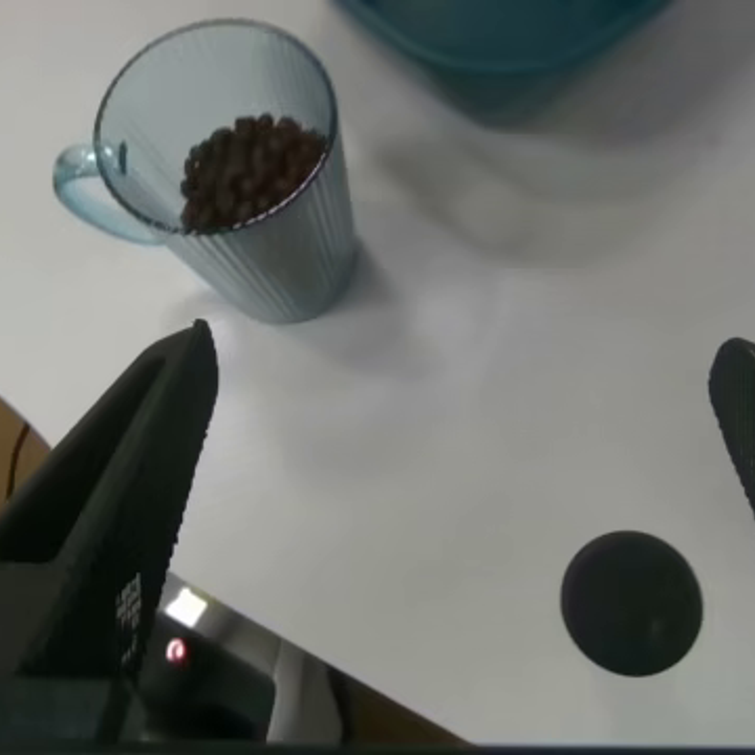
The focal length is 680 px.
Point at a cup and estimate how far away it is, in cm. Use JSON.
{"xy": [223, 72], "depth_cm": 25.6}
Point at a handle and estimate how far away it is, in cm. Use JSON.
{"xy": [78, 164], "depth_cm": 25.2}
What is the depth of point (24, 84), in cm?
37.2
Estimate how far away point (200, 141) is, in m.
0.281
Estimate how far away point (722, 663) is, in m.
0.279
